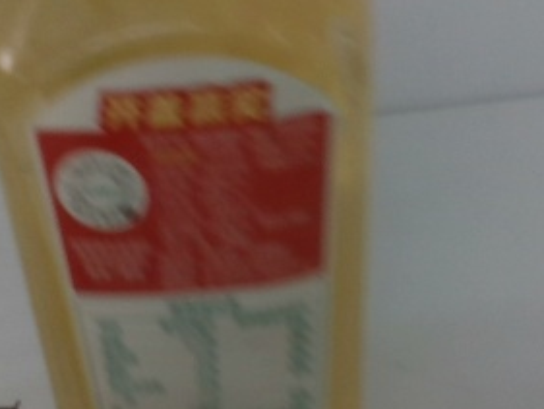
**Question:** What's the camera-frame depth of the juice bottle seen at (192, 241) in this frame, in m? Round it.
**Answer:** Estimated at 0.13 metres.

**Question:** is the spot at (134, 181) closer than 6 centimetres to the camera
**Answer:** Nope.

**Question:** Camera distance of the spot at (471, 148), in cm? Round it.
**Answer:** The spot at (471, 148) sits about 36 centimetres away.

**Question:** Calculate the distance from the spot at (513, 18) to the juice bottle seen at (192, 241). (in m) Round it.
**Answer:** Just about 0.28 metres.

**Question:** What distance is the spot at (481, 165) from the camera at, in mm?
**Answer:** Roughly 345 millimetres.

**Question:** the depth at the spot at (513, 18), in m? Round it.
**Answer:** About 0.37 metres.

